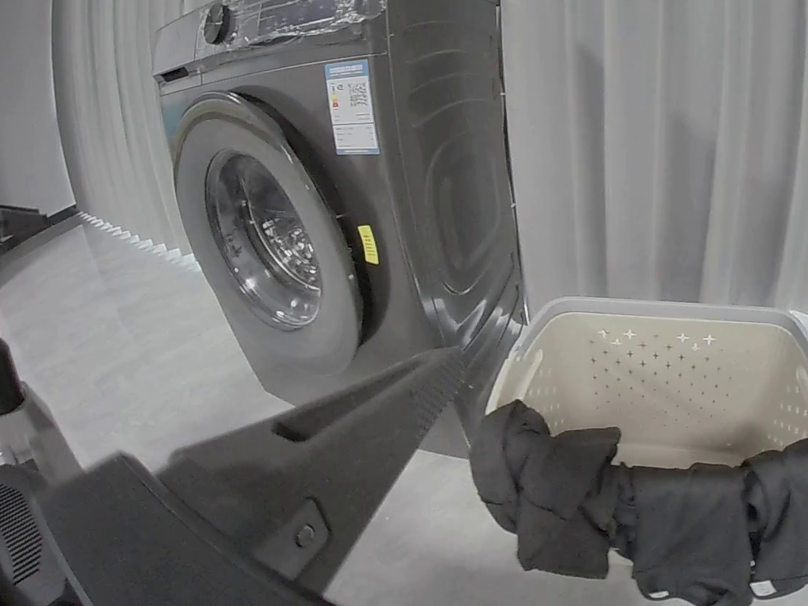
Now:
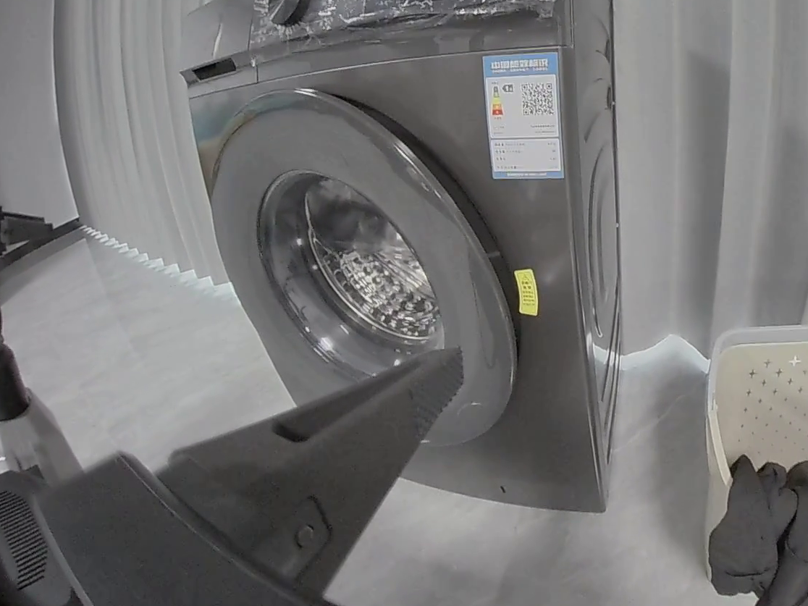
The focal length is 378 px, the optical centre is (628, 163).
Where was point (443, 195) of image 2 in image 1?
[300, 166]
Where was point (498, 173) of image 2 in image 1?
[339, 150]
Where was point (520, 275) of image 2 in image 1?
[362, 230]
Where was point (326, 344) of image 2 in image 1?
[250, 284]
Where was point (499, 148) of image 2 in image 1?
[338, 132]
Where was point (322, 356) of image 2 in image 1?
[246, 295]
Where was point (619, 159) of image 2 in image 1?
[511, 143]
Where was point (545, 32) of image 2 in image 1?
[360, 44]
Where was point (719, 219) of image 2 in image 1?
[605, 200]
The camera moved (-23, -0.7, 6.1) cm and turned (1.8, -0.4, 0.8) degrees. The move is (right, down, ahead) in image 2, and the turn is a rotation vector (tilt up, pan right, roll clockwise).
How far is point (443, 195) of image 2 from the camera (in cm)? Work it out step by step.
Match in image 1: (300, 166)
Lens distortion: too large to triangulate
Estimated depth ≈ 30.5 cm
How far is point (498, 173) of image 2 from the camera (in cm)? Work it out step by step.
Match in image 1: (339, 150)
Lens distortion: too large to triangulate
Estimated depth ≈ 33.7 cm
